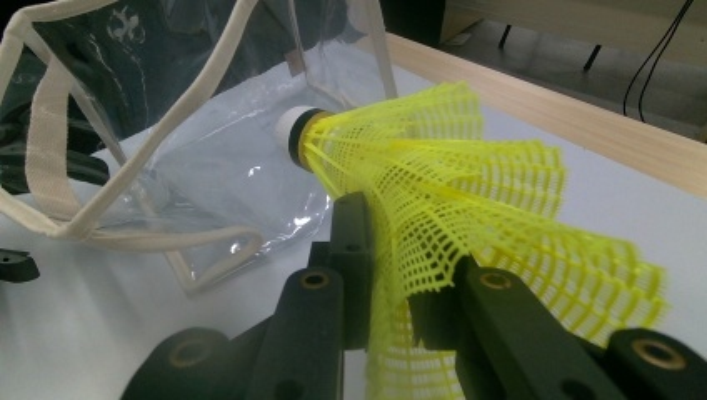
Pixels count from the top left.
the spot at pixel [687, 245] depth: 25.8 centimetres
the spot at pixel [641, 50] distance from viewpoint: 123.3 centimetres
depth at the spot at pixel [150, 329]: 26.8 centimetres
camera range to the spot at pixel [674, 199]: 28.5 centimetres
